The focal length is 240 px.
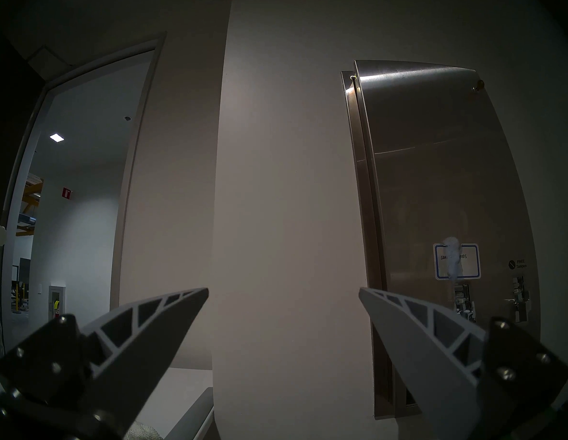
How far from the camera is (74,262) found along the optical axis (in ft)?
7.872

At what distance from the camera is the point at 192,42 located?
3.059 ft

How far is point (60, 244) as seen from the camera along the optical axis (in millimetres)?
2472

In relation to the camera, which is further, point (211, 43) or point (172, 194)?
point (211, 43)

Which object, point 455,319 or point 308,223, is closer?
point 455,319

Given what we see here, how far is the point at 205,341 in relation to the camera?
2.062ft

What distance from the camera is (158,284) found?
0.687 metres

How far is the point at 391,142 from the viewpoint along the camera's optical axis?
40.9 centimetres

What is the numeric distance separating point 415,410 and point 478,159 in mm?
446

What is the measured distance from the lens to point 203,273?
684 millimetres

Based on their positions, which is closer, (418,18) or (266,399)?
(266,399)

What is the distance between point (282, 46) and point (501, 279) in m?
0.693

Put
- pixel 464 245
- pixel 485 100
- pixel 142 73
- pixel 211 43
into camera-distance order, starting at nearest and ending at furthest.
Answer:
pixel 464 245
pixel 485 100
pixel 211 43
pixel 142 73

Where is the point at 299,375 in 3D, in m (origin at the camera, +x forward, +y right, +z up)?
(0.371, 0.026, -0.266)

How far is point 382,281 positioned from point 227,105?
1.608 feet

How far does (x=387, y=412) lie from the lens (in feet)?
1.095

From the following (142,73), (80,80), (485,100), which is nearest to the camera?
(485,100)

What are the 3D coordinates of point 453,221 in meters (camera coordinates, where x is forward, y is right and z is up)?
(0.365, 0.283, -0.002)

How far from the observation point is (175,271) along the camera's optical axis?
2.272 ft

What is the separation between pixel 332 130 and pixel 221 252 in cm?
33.4

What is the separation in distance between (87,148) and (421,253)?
328.6cm

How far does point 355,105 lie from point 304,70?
0.158 m

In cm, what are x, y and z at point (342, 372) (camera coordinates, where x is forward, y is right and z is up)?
(36.7, 10.0, -25.8)
